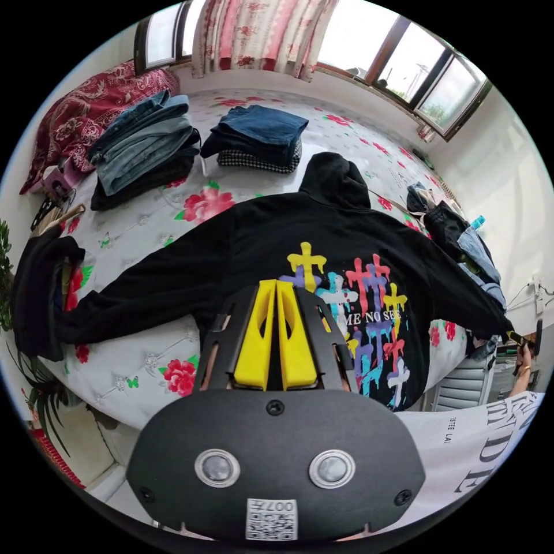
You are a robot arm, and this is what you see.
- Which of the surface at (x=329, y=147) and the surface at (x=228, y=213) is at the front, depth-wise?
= surface at (x=228, y=213)
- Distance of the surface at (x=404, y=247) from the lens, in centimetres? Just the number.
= 61.0
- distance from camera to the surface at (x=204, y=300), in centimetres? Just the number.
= 42.6
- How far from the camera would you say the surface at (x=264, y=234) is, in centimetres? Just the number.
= 49.6
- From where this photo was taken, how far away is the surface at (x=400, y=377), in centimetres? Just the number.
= 45.2
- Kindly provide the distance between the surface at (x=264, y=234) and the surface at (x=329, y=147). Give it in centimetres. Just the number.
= 85.1
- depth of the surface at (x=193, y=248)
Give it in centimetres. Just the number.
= 45.1
